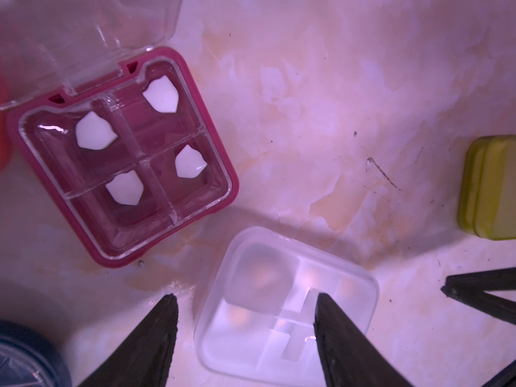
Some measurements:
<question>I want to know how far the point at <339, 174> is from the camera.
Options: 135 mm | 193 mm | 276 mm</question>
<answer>135 mm</answer>
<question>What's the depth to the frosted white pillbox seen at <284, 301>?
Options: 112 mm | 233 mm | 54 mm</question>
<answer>112 mm</answer>
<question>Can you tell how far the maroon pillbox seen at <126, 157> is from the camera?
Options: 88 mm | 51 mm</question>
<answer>88 mm</answer>
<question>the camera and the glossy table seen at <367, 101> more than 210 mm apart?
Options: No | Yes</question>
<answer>No</answer>
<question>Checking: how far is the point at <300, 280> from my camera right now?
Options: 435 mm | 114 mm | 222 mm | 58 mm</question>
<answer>114 mm</answer>
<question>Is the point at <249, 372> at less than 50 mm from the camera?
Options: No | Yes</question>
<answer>No</answer>
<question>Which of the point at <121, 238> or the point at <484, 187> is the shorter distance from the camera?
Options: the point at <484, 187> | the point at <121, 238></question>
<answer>the point at <121, 238></answer>
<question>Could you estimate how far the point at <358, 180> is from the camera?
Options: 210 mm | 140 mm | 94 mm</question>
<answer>140 mm</answer>
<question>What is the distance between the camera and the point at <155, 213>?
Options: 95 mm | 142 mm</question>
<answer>95 mm</answer>
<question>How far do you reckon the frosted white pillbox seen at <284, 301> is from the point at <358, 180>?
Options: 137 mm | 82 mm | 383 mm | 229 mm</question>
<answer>82 mm</answer>
